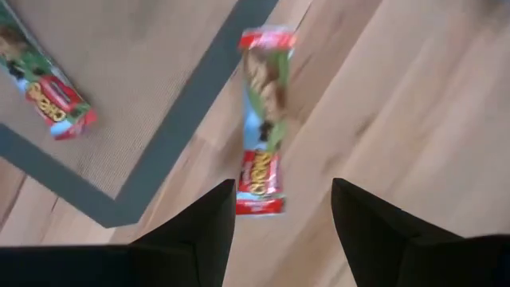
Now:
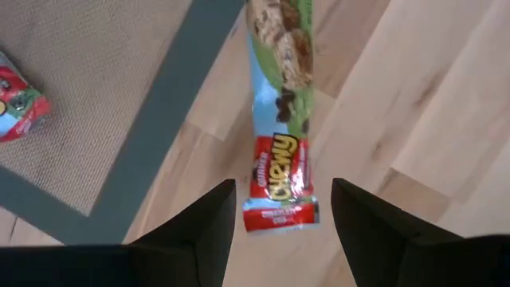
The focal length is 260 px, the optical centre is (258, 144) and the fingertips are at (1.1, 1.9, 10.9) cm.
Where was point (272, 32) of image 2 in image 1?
[260, 81]
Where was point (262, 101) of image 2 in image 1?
[250, 126]
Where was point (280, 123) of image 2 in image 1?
[261, 142]
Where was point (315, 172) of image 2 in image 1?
[284, 177]
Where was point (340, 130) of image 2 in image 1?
[302, 150]
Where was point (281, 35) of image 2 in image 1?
[266, 84]
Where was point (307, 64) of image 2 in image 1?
[283, 103]
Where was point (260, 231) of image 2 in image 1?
[242, 216]
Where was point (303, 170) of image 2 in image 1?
[275, 175]
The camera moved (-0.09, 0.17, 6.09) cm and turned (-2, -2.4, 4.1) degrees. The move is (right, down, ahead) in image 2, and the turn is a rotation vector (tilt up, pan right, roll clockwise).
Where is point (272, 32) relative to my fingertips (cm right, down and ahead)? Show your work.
Match in image 1: (260, 81)
Lens distortion: small
Corrected for the turn = (260, 81) rotated by (2, 2.4, -4.1) degrees = (266, 71)
Shift in y = 71 - 32 = 39 px
Pixels from centre = 71 - 144 = -73 px
Depth = (focal length × move down - pixels from centre × move ahead) / shift = (260 × 0.17 - (-73) × 6.09) / 39 = (44.2 - (-444.57)) / 39 = 488.77 / 39 = 12.5 cm
Right of the camera = (x - centre x) × depth / focal length = (272 - 258) × 12.5 / 260 = 0.7 cm
Down from the camera = (y - centre y) × depth / focal length = (32 - 144) × 12.5 / 260 = -5.4 cm
Offset = (right, down, depth) - fingertips = (0.7, -5.4, 12.5) - (1.1, 1.9, 10.9) = (-0.4, -7.3, 1.6) cm
Between the fingers? no
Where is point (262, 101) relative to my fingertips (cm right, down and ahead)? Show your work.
Match in image 1: (250, 126)
Lens distortion: small
Corrected for the turn = (250, 126) rotated by (2, 2.4, -4.1) degrees = (259, 117)
Shift in y = 117 - 101 = 16 px
Pixels from centre = 117 - 144 = -27 px
Depth = (focal length × move down - pixels from centre × move ahead) / shift = (260 × 0.17 - (-27) × 6.09) / 16 = (44.2 - (-164.43)) / 16 = 208.63 / 16 = 13.0 cm
Right of the camera = (x - centre x) × depth / focal length = (262 - 258) × 13.0 / 260 = 0.2 cm
Down from the camera = (y - centre y) × depth / focal length = (101 - 144) × 13.0 / 260 = -2.1 cm
Offset = (right, down, depth) - fingertips = (0.2, -2.1, 13.0) - (1.1, 1.9, 10.9) = (-0.9, -4.0, 2.1) cm
Between the fingers? no
